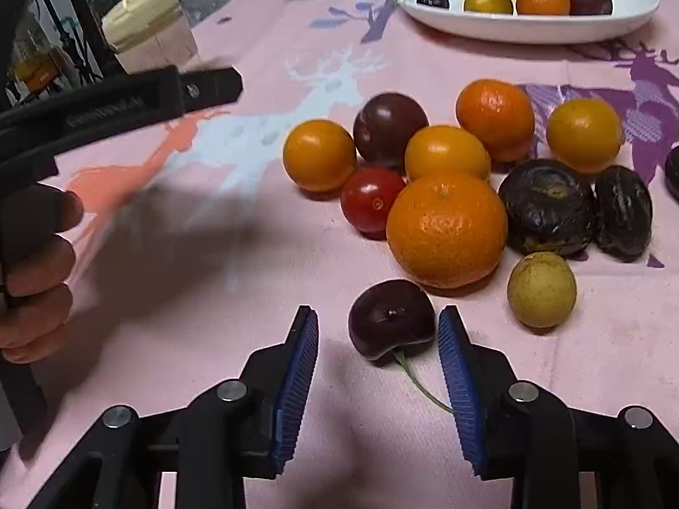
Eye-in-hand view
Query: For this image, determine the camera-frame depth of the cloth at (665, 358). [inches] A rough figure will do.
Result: It's about 4 in away.
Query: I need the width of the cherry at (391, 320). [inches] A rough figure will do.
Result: About 1 in.
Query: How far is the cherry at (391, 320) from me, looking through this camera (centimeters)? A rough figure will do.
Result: The camera is 12 cm from the cherry at (391, 320).
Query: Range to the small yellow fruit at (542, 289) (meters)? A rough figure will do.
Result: I'd say 0.12 m.
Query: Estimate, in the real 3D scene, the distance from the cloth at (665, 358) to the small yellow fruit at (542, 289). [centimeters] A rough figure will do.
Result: approx 6 cm
